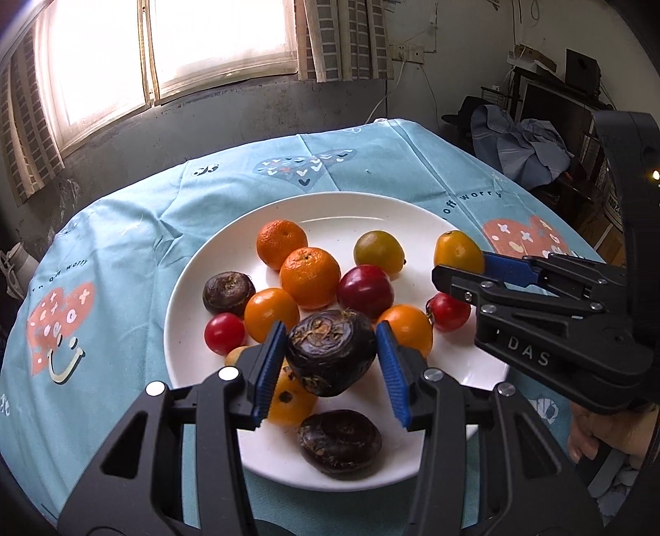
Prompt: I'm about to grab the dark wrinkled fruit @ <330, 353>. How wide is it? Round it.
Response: about 5 cm

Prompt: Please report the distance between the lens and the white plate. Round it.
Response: about 24 cm

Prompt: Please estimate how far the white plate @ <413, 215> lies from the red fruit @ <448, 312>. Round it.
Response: about 11 cm

